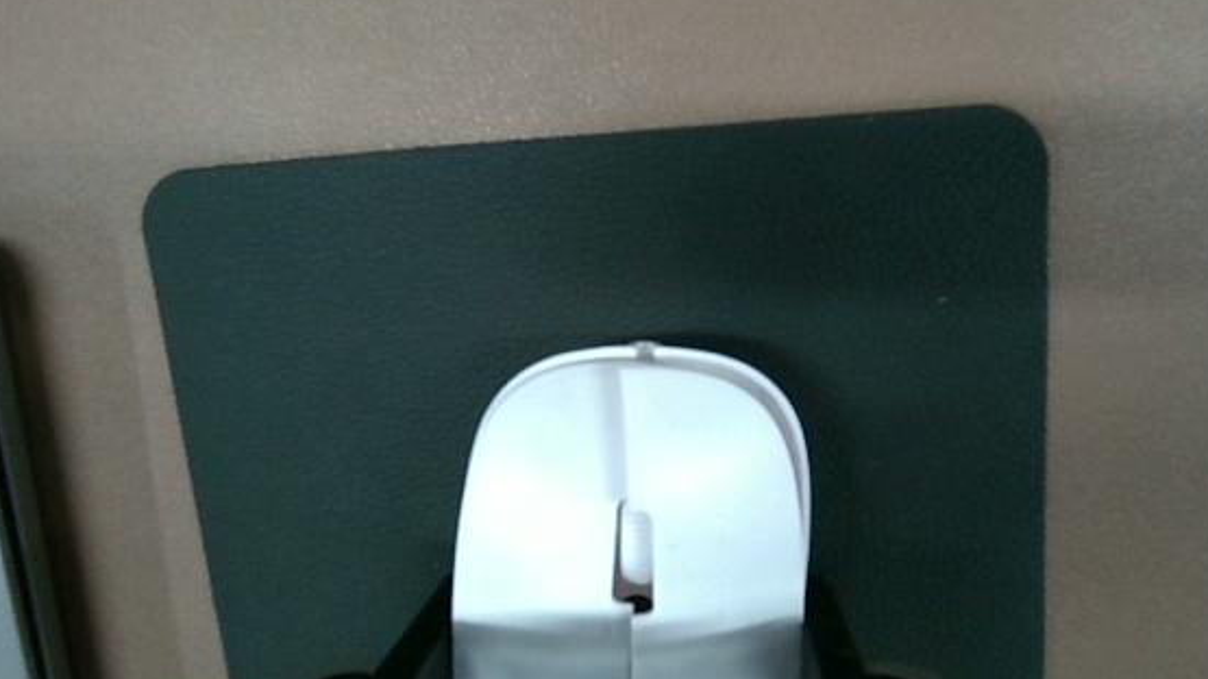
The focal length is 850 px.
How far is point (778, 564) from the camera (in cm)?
13.3
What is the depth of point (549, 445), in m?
0.13
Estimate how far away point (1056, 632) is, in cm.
15.6
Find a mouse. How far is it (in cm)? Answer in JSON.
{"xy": [632, 590], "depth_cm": 13.1}
